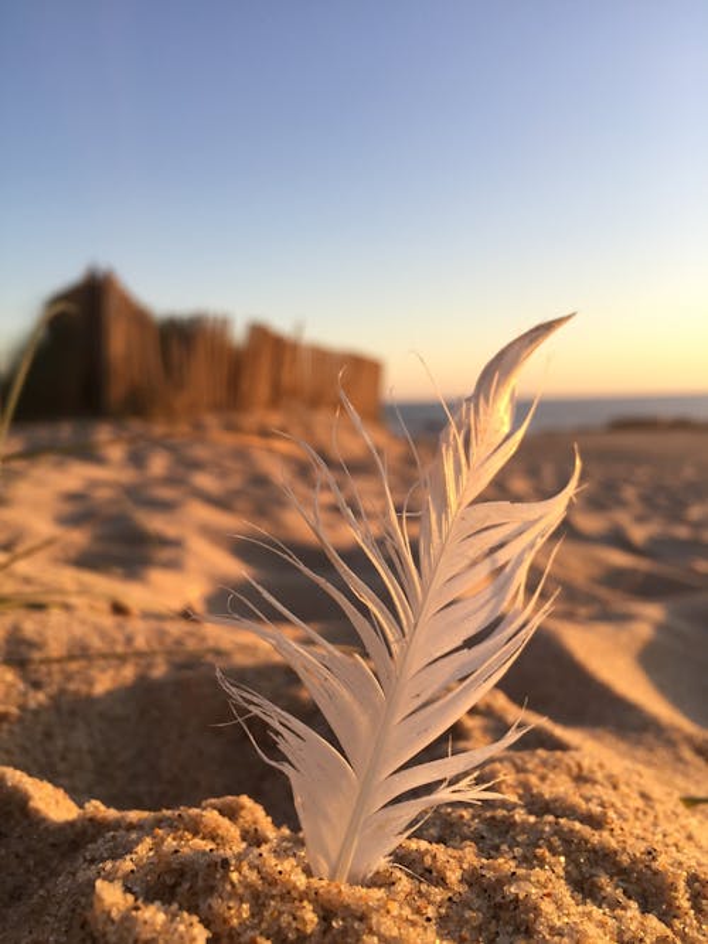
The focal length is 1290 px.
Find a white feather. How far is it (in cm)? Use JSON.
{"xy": [408, 637], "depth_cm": 22.8}
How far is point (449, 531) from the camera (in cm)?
23.1
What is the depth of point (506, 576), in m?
0.238
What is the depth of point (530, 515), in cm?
23.7
